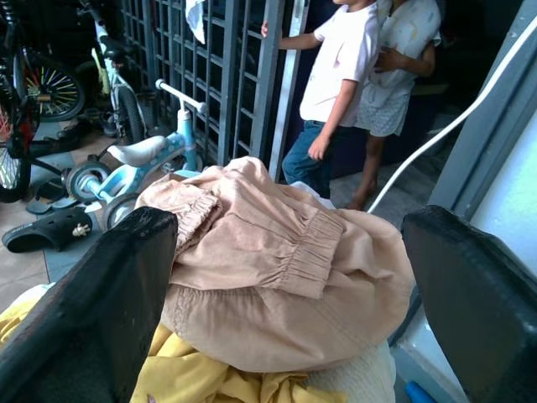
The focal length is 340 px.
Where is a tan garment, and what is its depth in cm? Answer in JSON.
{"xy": [291, 285], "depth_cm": 23.0}
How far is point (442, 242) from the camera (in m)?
0.080
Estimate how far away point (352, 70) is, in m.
1.002
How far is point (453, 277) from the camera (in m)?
0.077
